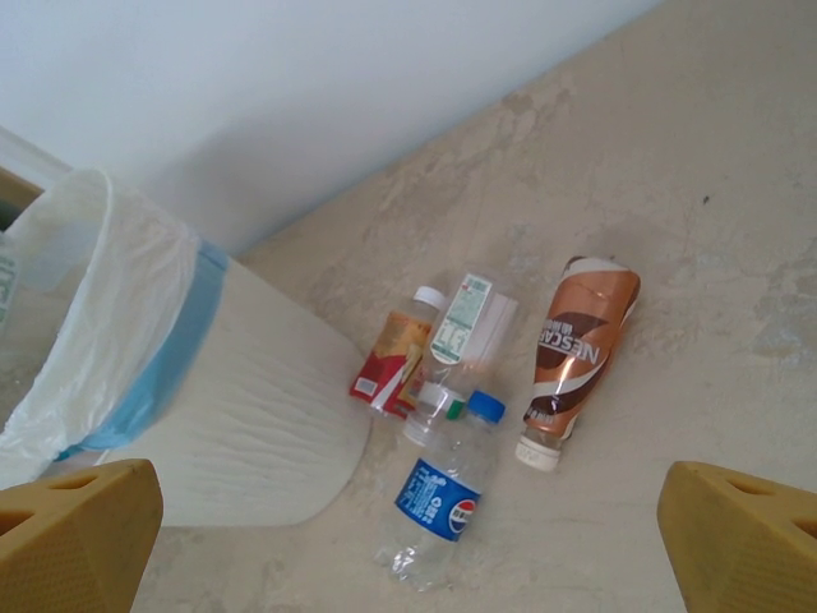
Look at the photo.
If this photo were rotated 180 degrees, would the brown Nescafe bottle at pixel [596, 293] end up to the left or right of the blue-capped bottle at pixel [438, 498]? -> left
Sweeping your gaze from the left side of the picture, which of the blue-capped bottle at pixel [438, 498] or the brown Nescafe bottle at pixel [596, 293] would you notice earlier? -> the blue-capped bottle
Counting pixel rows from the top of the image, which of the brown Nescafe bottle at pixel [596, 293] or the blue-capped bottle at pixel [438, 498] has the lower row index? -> the brown Nescafe bottle
